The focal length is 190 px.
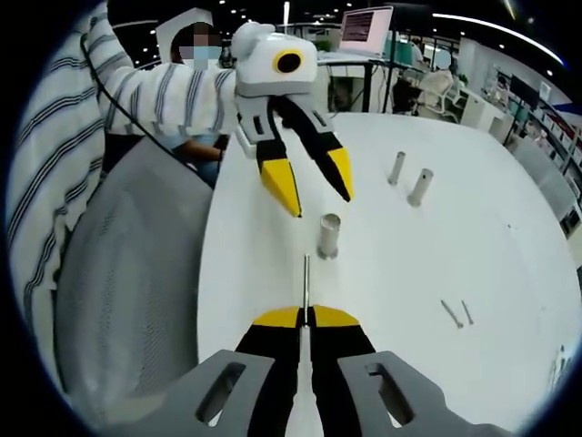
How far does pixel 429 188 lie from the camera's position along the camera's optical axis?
0.298m

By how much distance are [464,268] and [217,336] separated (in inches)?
13.33

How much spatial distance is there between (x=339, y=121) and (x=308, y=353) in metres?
0.516

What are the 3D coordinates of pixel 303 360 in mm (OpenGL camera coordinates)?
(2, -141, -159)

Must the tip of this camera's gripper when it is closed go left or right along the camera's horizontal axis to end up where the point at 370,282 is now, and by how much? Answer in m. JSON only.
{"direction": "right", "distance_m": 0.077}

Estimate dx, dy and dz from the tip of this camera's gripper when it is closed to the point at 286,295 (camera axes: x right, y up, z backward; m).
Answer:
(-0.021, -0.021, -0.080)

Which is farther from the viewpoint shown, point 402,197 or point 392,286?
point 402,197

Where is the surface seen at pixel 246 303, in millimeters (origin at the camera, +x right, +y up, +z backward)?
(-63, -94, -200)

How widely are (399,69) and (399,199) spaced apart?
201.3 centimetres

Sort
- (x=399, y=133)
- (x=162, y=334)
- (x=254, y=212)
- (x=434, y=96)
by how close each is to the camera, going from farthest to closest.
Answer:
(x=434, y=96)
(x=399, y=133)
(x=254, y=212)
(x=162, y=334)

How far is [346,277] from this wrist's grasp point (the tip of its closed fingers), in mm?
101

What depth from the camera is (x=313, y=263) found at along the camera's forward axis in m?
0.228

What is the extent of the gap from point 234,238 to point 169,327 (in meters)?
0.154

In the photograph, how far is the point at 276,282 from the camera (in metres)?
0.215

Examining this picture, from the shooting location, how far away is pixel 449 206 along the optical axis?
0.270 metres

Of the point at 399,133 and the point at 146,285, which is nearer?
the point at 146,285

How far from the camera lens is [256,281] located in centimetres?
21.6

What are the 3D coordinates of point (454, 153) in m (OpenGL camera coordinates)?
(0.419, 0.187, -0.379)

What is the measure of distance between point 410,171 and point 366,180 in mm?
109

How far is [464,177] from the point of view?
12.49 inches

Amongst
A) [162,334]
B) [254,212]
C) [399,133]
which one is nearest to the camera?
[162,334]

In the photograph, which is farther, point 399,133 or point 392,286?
point 399,133

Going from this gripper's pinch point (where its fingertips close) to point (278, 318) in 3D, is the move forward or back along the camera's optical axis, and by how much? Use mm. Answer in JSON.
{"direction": "back", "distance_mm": 39}

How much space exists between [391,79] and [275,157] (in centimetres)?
205.7

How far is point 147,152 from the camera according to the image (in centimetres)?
21.3

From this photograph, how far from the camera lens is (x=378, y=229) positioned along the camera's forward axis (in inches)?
9.90

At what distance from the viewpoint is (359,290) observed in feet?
0.665
